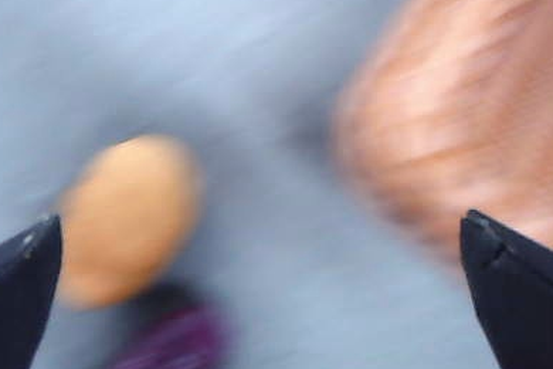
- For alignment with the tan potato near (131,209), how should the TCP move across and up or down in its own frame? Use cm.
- 6.8 cm to the left / 9.5 cm down
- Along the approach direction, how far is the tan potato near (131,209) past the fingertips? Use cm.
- 17.7 cm
